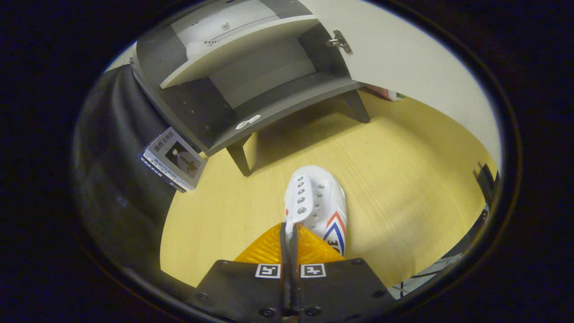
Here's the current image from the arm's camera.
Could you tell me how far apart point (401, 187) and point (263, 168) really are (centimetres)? Straight line: 30 cm.
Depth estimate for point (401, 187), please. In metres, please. The camera is 0.19 m from point (401, 187).
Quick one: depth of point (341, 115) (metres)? Roughly 0.37 m.
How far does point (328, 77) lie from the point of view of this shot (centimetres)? Somewhere near 30 cm.
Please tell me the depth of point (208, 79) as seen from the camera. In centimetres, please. Looks like 35 cm.
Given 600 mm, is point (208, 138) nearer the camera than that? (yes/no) yes
